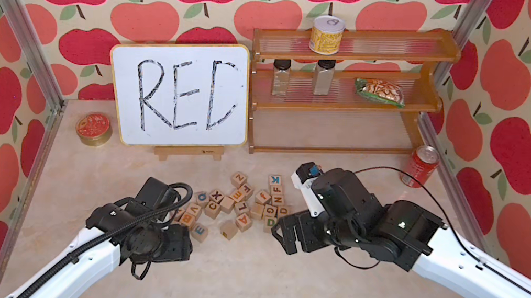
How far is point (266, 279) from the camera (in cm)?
88.1
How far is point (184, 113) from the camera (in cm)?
101.6
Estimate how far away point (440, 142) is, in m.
1.188
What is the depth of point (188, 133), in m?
1.036
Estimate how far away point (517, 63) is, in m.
0.864
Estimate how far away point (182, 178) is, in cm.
104.5
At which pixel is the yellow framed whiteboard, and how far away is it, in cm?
(169, 94), 99.3 cm
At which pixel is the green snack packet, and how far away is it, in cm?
(390, 93), 96.2 cm
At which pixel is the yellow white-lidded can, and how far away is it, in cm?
(323, 42), 90.3 cm
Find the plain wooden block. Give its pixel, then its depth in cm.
(230, 228), 94.1 cm
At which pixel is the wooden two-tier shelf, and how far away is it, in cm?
(375, 94), 97.2 cm
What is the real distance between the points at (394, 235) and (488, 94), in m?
0.691
